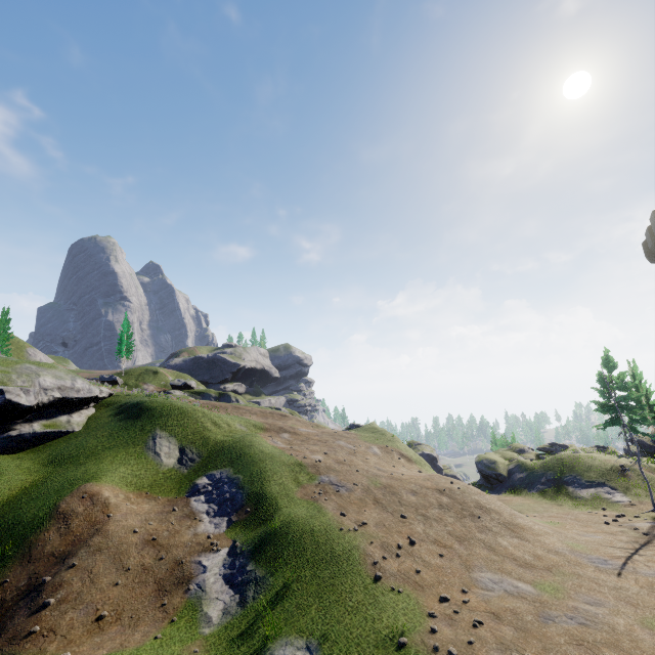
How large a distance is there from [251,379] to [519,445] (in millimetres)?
56932

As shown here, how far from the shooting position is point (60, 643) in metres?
10.9

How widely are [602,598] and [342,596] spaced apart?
8747mm

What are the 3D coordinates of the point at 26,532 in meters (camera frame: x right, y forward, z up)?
(-14.38, 15.62, -9.79)

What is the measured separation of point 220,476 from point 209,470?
58.9 inches

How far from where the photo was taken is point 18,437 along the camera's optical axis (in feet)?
76.2

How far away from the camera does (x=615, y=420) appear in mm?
35938

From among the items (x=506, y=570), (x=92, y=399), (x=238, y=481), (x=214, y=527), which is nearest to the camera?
(x=506, y=570)

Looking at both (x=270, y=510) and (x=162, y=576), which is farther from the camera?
(x=270, y=510)

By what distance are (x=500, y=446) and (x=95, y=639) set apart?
7152 cm

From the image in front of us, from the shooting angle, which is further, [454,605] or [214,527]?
[214,527]

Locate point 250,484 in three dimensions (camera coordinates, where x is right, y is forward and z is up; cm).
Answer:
(-463, 1964, -942)

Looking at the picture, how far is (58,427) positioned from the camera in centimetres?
2492

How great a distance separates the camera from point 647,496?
2170cm

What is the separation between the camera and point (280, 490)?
18812 mm

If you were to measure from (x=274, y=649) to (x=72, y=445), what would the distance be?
69.2 feet

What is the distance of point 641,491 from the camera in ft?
72.8

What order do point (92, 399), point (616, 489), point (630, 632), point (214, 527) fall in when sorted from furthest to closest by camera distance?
point (92, 399) > point (616, 489) > point (214, 527) > point (630, 632)

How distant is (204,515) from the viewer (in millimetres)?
17984

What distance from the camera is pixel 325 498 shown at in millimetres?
17781

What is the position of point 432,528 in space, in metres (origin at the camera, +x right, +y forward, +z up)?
(5.01, 15.63, -9.60)

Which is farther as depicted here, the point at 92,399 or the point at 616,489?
the point at 92,399

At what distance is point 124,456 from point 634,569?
1079 inches
